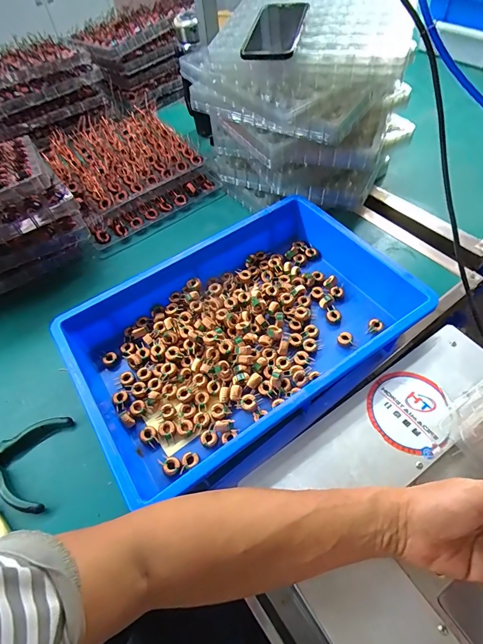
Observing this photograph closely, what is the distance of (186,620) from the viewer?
0.395m

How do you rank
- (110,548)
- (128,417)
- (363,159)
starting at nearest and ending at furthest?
(110,548), (128,417), (363,159)

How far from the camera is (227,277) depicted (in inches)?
22.33

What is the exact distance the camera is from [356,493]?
32.6cm

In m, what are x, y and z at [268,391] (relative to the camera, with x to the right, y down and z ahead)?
(0.035, 0.091, 0.458)

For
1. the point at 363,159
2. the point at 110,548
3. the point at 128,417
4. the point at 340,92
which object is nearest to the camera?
the point at 110,548

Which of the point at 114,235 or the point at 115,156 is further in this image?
the point at 115,156

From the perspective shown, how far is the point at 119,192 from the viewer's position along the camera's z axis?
66.6 centimetres

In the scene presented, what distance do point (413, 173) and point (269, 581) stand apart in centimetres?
75.8

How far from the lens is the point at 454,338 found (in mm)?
453

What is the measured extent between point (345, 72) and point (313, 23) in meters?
0.123

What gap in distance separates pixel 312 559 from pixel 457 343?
316mm

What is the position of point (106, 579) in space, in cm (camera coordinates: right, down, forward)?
(-10.3, 19.6, 26.6)

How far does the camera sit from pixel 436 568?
0.994 ft

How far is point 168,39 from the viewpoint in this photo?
83.6 cm

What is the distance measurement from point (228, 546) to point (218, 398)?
0.622 ft

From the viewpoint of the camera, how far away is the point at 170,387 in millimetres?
474

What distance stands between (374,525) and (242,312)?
30.9 centimetres

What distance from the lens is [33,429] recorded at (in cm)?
45.5

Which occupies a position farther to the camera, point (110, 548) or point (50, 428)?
point (50, 428)

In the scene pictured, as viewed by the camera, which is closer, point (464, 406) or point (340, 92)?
point (464, 406)

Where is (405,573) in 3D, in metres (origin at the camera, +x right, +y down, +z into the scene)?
(0.157, 0.241, 0.335)

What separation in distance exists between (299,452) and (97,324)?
331mm
